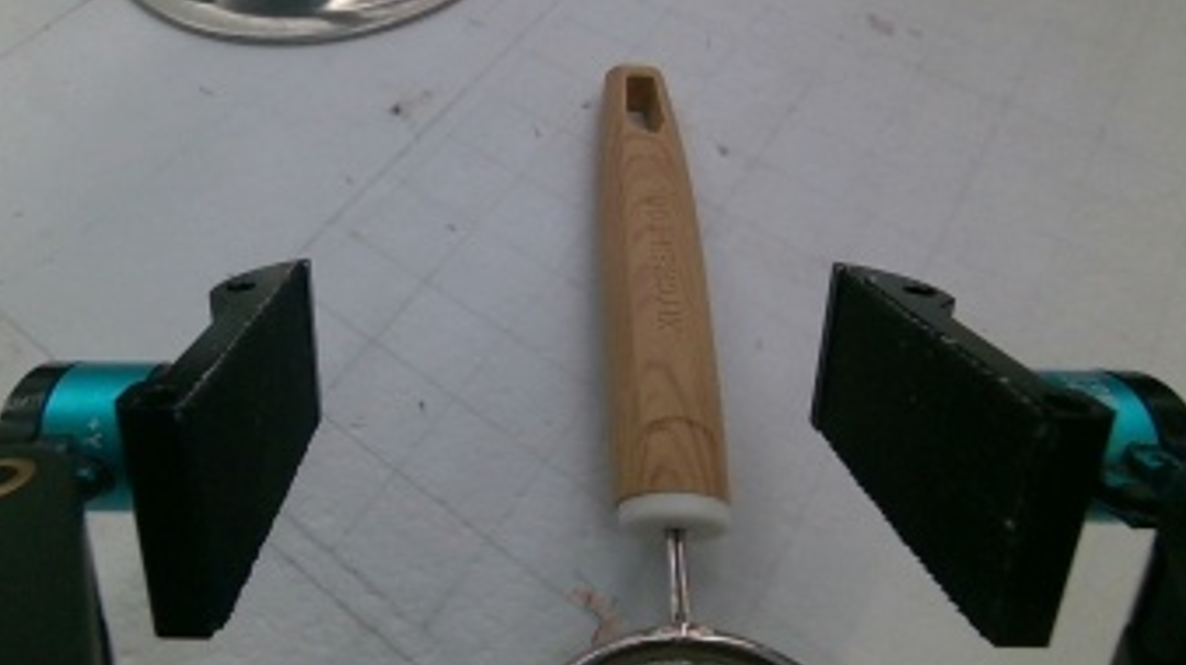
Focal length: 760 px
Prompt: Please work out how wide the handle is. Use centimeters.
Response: 2.1 centimeters.

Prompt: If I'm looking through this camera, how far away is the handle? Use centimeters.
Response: 14.9 centimeters.

